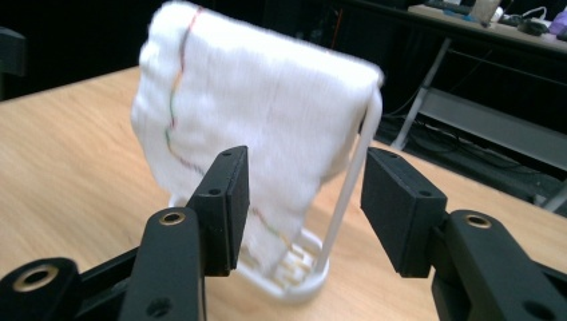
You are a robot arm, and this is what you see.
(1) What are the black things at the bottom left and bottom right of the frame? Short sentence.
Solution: They're the fingers of the gripper.
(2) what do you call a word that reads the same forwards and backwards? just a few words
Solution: A palindrome
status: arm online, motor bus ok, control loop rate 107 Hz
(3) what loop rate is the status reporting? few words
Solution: 107 Hz
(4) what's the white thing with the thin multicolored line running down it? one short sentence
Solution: It's a white towel.
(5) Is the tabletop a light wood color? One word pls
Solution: Yes
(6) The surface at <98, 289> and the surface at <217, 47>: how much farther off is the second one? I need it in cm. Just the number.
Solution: 11.1
